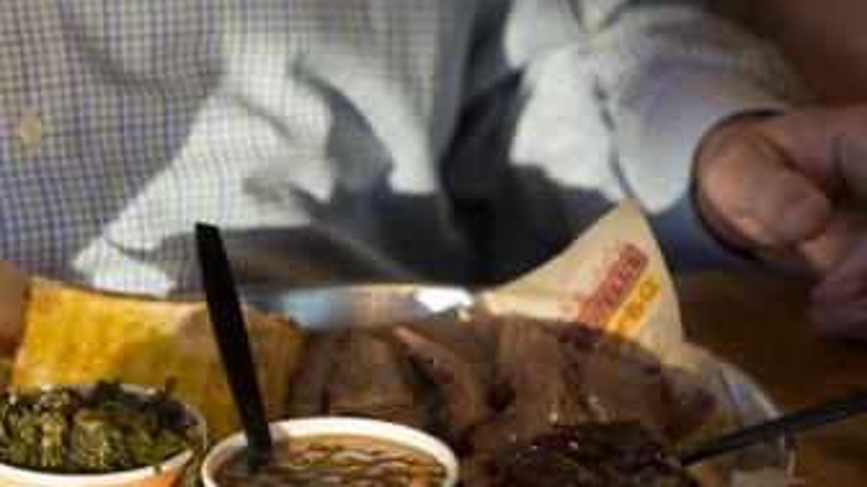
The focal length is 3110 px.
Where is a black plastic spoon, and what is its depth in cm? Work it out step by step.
Location: (233, 341)
Opposite edges: (202, 222), (264, 462)
Size in the image = sqrt((264 - 202)^2 + (462 - 222)^2) = 248 px
Physical size: about 7.6 cm
Distance from the camera = focal length * physical size / size in the image = 3110 * 7.6 / 248 = 95.3 cm
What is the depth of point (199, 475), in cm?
91.6
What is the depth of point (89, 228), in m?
1.271
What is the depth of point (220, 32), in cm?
127.8
